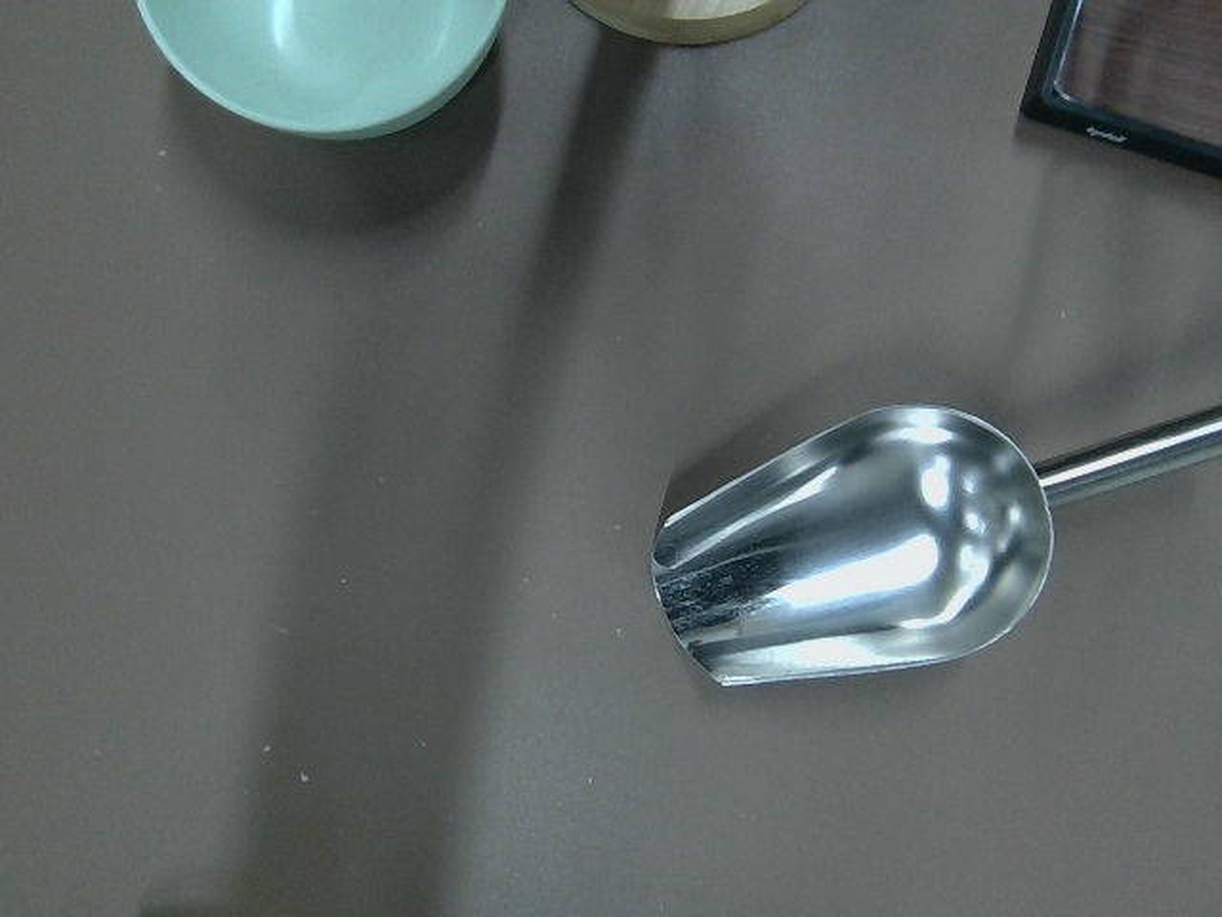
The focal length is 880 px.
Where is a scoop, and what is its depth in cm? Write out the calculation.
Position in the image: (860, 543)
Edges: (927, 406), (955, 657)
Apparent span = √((955 - 927)² + (657 - 406)²) = 253 px
Physical span ≈ 9.7 cm
Distance = focal length × physical span / apparent span = 880 × 9.7 / 253 = 33.7 cm
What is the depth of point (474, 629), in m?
0.365
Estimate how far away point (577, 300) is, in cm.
36.1
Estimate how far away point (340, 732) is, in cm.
36.5
